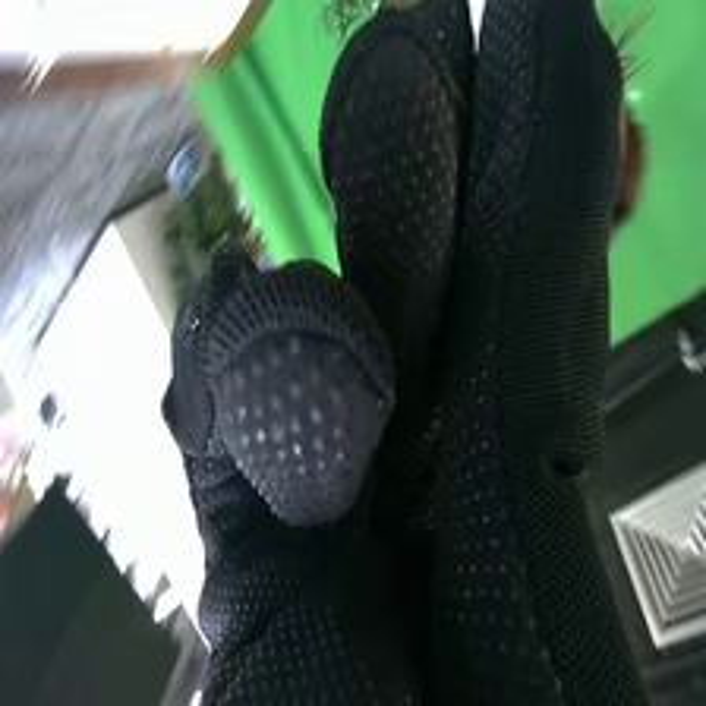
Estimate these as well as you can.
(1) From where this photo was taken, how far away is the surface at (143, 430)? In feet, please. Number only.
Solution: 6.1
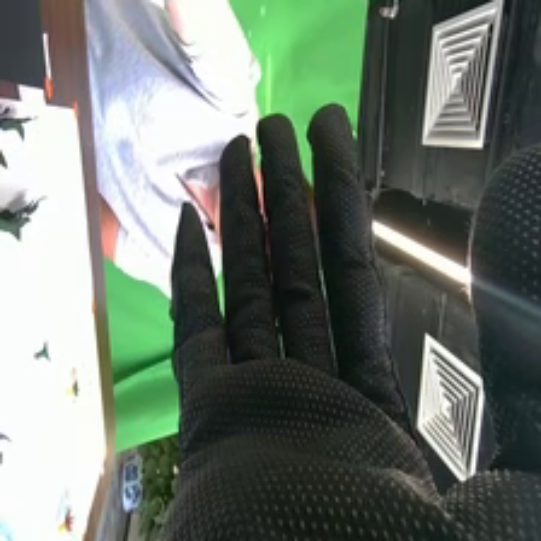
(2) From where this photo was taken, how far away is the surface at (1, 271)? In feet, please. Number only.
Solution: 0.7
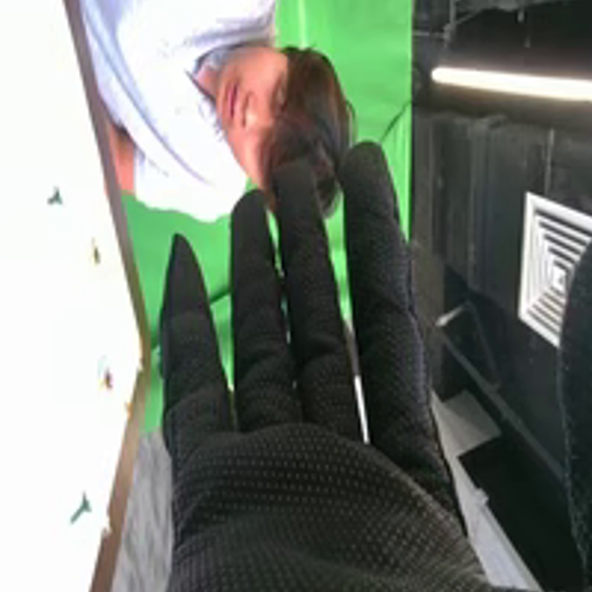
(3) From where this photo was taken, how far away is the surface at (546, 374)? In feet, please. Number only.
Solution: 7.7
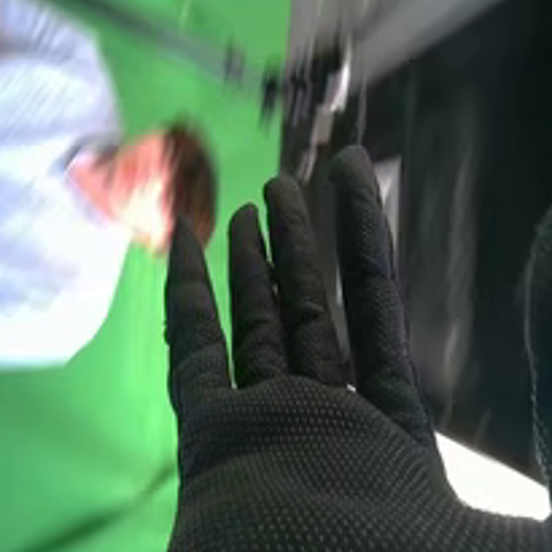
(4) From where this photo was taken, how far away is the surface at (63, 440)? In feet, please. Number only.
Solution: 3.6
